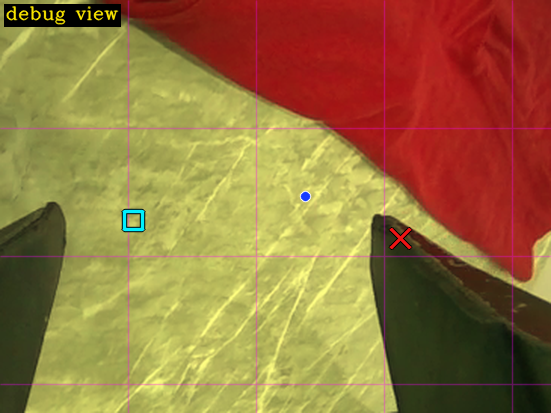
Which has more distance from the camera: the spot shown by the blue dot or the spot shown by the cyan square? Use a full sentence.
Between the spot shown by the cyan square and the spot shown by the blue dot, the greater distance from the camera belongs to the spot shown by the blue dot.
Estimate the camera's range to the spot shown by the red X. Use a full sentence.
From the viewpoint of this photo, the spot shown by the red X is 12.6 cm away.
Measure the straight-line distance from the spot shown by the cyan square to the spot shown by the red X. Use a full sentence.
The spot shown by the red X lies at a distance from the spot shown by the cyan square of about 18.3 cm.
